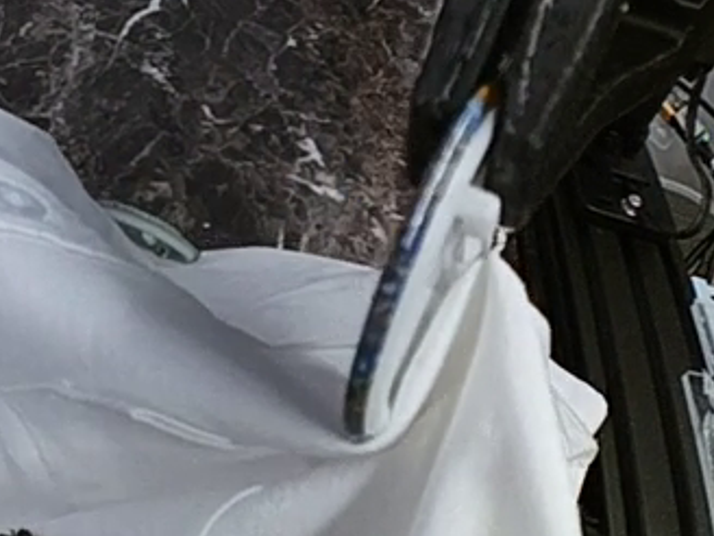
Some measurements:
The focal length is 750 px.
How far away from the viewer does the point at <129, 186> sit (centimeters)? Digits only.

31.2

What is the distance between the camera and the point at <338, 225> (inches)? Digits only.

13.4

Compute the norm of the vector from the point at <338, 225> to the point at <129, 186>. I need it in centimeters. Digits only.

9.5

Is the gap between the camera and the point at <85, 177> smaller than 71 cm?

yes

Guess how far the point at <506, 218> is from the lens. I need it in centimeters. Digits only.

7.8

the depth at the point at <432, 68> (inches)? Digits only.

2.9

